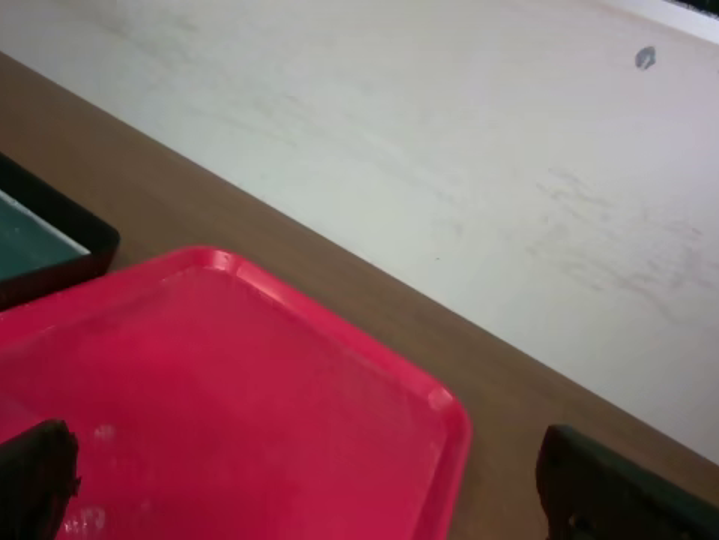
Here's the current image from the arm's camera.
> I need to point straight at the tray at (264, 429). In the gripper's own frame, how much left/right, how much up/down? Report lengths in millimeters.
left: 29 mm, down: 169 mm
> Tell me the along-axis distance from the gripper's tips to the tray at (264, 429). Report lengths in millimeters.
186 mm
